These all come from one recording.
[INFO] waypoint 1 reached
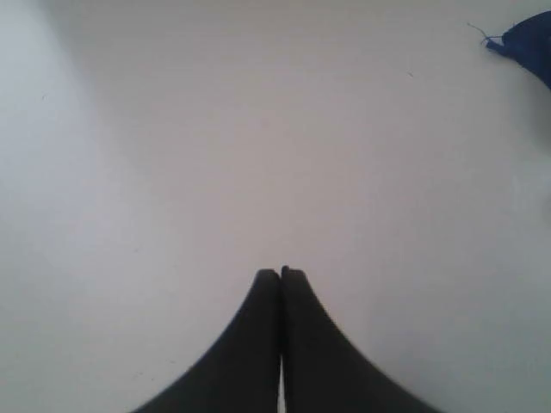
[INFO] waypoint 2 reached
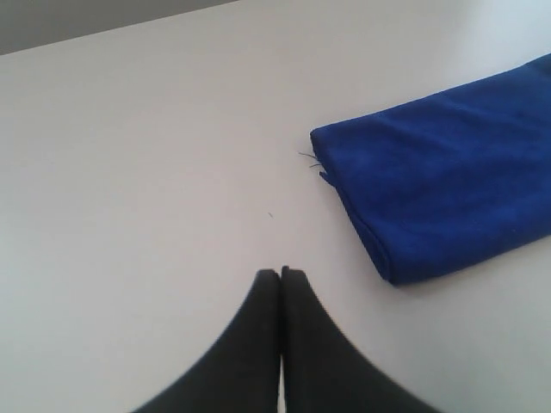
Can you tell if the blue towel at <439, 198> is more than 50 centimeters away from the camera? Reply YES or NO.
NO

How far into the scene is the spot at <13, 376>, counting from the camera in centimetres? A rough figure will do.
about 31 centimeters

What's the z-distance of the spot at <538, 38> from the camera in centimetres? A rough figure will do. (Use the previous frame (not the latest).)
about 38 centimeters

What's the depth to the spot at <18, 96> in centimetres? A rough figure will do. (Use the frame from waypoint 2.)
about 51 centimeters

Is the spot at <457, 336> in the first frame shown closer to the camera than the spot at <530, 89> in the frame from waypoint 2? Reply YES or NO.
YES

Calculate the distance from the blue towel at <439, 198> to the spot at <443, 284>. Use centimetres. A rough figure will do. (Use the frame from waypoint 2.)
about 8 centimeters

